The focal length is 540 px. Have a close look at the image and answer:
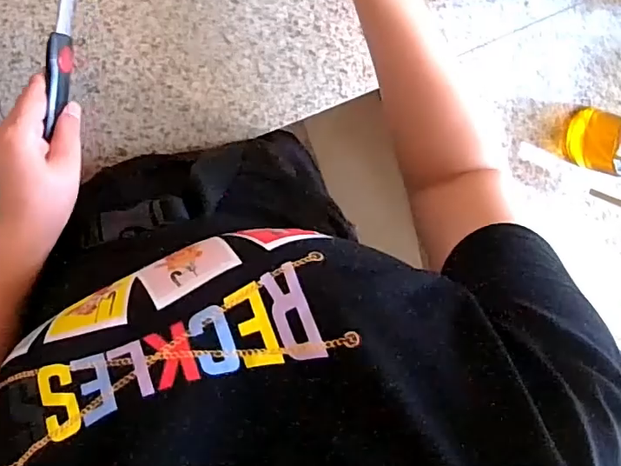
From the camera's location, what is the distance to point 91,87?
0.479 metres

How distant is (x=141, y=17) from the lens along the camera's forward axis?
46.8 cm

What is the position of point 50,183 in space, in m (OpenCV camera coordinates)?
(-0.175, -0.032, 0.332)

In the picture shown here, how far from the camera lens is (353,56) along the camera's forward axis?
0.533 meters

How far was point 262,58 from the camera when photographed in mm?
510

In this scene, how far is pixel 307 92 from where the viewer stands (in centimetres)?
53.3

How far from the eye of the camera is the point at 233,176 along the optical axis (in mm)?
418

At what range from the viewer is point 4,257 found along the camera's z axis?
32.6cm

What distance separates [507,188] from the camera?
2.128ft

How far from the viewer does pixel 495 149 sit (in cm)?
62.2
